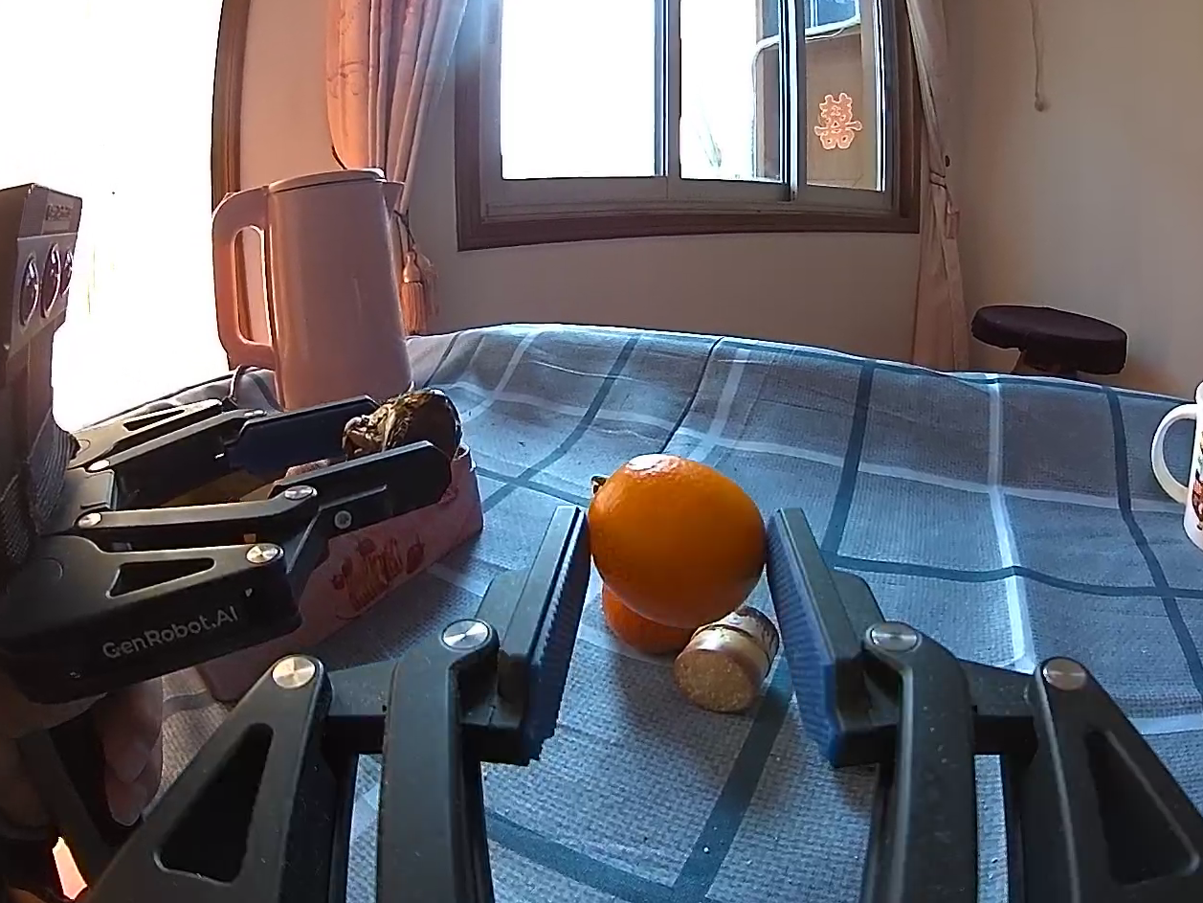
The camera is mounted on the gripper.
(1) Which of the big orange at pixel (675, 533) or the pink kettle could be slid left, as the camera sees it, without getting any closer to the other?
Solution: the pink kettle
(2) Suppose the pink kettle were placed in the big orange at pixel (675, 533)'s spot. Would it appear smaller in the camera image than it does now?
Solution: no
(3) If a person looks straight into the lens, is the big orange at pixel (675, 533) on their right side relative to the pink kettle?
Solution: no
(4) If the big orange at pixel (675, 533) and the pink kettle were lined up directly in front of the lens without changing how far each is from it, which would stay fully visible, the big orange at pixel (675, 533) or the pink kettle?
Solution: the big orange
